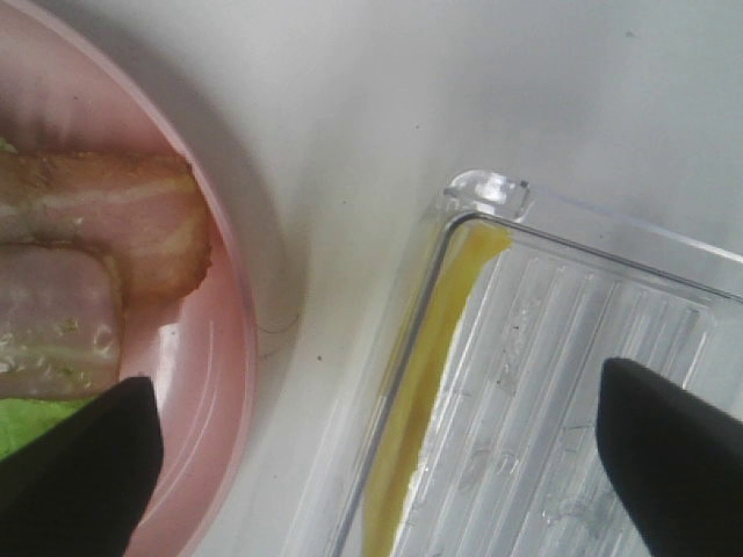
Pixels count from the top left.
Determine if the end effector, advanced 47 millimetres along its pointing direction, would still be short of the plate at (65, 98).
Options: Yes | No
Yes
